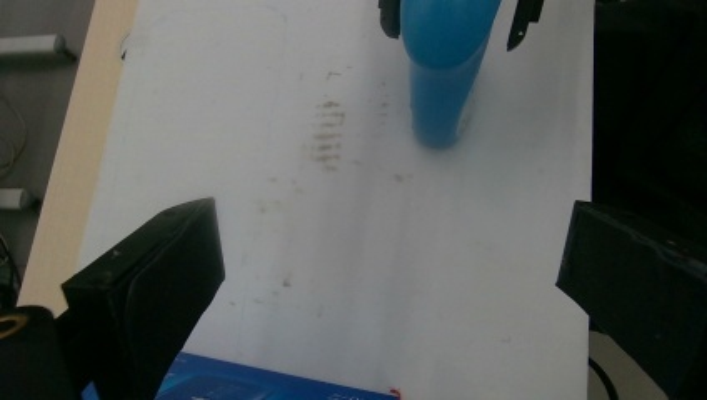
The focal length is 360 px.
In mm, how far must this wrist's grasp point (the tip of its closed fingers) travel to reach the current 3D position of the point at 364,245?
221

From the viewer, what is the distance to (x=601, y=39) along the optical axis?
417 mm

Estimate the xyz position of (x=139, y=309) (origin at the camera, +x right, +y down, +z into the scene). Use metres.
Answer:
(-0.037, 0.019, 0.062)

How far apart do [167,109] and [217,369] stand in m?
0.281

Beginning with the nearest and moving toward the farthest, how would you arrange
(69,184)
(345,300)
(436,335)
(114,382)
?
(114,382)
(436,335)
(345,300)
(69,184)

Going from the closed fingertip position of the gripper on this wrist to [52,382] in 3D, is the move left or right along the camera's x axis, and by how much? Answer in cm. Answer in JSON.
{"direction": "left", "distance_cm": 5.2}

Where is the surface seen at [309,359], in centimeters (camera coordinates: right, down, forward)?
(-4.0, 14.2, 32.3)

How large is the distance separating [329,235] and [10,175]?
1606 mm

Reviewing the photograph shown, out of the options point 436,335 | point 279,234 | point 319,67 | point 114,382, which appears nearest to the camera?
point 114,382

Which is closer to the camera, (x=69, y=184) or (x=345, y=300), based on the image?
(x=345, y=300)

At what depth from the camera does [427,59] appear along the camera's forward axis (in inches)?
7.76

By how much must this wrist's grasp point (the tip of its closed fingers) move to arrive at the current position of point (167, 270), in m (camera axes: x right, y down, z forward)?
(-0.046, 0.006, -0.043)

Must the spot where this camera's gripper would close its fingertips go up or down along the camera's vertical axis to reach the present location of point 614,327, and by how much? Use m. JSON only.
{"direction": "down", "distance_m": 0.019}

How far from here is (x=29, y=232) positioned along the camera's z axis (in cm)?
125.9

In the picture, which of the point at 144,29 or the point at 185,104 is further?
the point at 144,29

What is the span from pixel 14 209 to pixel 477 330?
1.584 metres

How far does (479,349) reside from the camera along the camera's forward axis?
0.974 ft

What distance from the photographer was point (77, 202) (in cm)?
41.9

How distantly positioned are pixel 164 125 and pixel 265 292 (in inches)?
8.71

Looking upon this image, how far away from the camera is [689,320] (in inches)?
2.36

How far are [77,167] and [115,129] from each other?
72mm

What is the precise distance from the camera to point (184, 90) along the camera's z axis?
1.326 ft

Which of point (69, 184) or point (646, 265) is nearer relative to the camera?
point (646, 265)

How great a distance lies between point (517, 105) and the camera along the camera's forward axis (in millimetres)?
327

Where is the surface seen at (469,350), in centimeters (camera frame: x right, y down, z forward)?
(9.5, 12.4, 29.8)

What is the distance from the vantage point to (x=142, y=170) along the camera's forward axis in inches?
15.60

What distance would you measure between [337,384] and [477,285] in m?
0.148
